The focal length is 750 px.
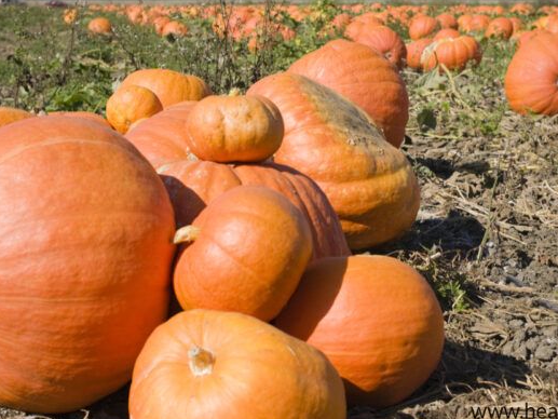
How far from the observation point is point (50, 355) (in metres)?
2.48

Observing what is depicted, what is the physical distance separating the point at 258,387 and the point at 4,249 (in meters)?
0.94

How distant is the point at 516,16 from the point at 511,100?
1470cm

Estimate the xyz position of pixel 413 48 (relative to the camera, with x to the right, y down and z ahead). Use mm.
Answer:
(2174, -2600, 12105)

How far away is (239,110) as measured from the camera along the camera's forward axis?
10.2ft

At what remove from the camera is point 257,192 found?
264 centimetres

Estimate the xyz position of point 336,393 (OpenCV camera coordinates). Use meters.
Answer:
(0.18, 0.56, 2.30)

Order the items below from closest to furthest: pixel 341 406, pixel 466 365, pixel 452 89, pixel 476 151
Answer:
pixel 341 406 → pixel 466 365 → pixel 476 151 → pixel 452 89

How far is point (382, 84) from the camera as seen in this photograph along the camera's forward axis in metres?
5.11

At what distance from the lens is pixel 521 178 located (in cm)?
574

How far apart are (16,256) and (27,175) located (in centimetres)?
28

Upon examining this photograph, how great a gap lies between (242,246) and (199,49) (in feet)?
18.5

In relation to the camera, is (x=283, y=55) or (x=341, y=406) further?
(x=283, y=55)

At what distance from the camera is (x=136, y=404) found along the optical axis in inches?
90.4

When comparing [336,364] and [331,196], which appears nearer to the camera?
[336,364]

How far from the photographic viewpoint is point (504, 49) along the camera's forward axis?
1355 cm

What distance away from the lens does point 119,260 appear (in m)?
2.51

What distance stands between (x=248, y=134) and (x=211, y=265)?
30.8 inches

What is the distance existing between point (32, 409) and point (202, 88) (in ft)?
10.6

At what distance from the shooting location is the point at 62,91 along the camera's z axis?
304 inches

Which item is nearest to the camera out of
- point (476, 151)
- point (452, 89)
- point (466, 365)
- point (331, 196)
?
point (466, 365)

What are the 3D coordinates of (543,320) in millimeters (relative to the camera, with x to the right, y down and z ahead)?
(1230, 514, 3497)
